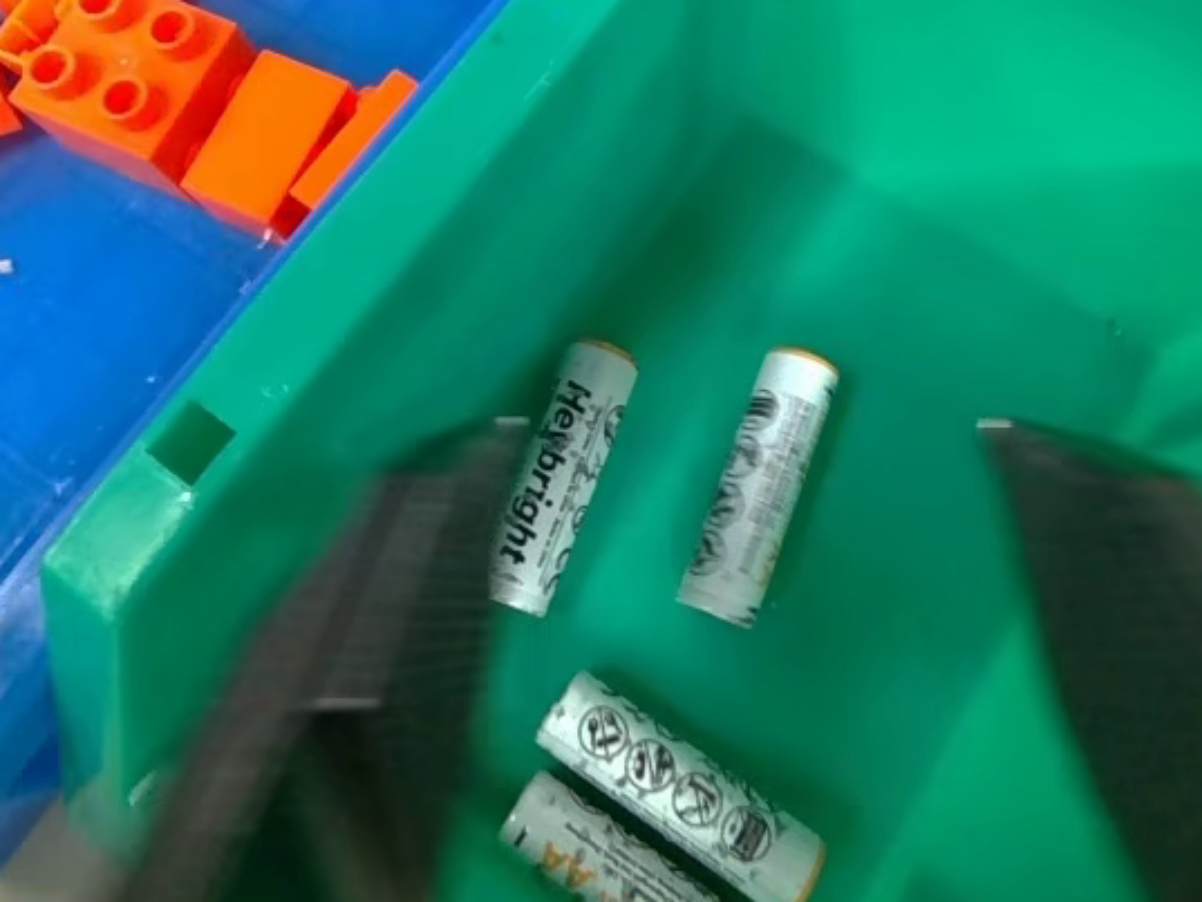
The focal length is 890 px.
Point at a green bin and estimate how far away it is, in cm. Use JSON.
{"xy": [981, 218], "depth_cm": 17.0}
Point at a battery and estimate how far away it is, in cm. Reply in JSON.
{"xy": [659, 777], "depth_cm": 14.4}
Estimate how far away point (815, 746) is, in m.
0.153
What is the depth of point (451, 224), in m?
0.098
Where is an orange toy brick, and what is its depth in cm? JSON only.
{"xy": [135, 72], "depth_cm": 16.8}
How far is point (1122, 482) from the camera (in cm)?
7.7
